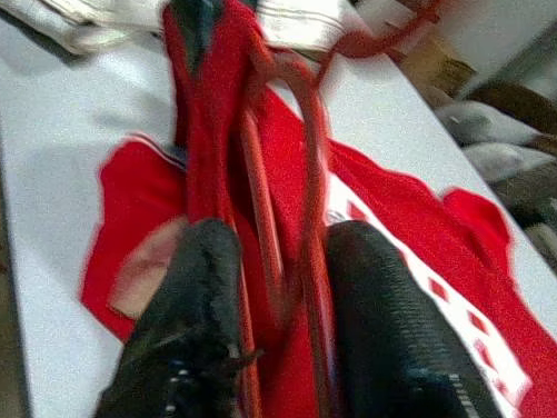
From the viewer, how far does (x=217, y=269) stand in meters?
0.073

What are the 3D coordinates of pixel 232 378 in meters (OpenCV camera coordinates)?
(-0.006, 0.024, 0.063)

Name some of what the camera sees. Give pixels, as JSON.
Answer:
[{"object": "red hanger", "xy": [281, 159]}]

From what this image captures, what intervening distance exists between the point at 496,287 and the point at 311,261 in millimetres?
448

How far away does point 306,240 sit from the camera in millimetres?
84

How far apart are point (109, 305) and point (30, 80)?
176mm

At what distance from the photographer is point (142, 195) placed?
281mm

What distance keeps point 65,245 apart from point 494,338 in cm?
32.6

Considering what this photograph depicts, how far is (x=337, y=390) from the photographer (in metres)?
0.066

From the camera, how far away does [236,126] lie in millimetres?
137

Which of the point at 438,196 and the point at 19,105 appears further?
the point at 438,196

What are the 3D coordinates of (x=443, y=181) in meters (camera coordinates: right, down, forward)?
(0.226, -0.038, 0.644)

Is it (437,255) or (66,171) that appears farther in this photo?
(437,255)

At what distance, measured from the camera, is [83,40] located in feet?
1.080

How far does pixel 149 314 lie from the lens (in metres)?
0.069

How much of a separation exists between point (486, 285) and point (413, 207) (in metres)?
0.106

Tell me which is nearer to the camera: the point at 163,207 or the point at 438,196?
the point at 163,207

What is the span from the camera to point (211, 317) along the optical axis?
6.4cm
